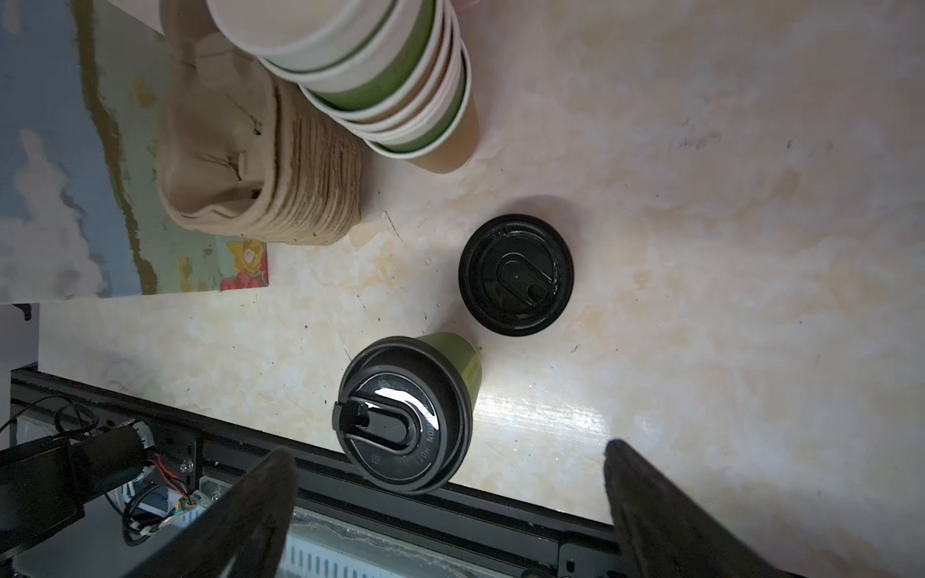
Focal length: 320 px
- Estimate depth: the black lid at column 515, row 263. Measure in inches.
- I'd say 10.8 in.
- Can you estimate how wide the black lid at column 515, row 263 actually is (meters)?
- My estimate is 0.091 m.
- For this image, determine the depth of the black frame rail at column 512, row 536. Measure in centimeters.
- Estimated at 29.3 cm.
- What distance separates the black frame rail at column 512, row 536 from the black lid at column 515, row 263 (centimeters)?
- Roughly 23.0 cm.
